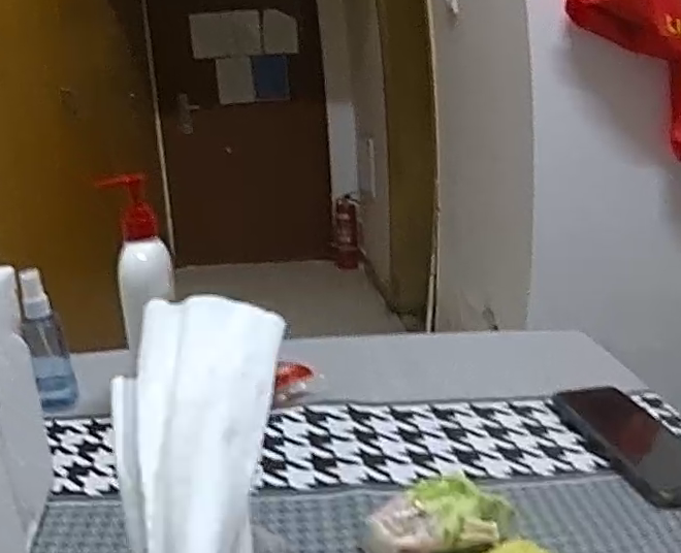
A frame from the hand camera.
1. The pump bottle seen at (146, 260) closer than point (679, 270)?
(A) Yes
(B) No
A
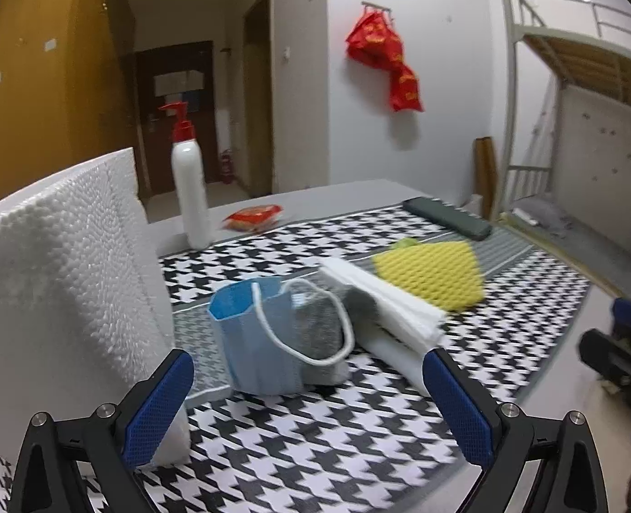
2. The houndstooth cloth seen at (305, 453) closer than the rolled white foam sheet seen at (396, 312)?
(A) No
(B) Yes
B
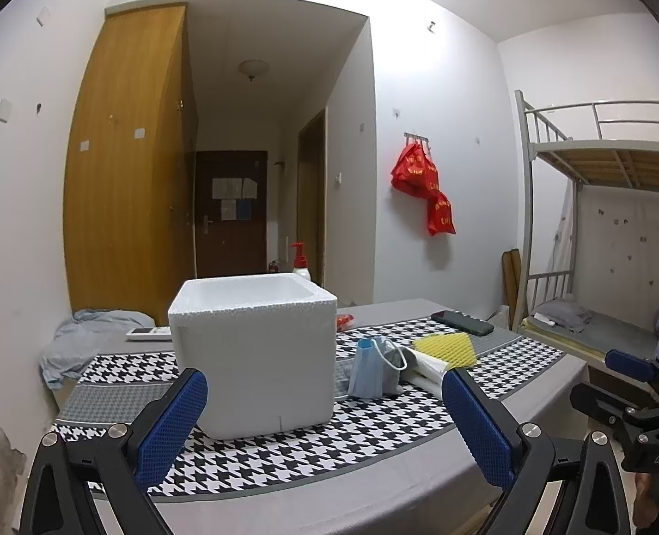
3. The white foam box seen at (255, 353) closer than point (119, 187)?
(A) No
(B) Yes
B
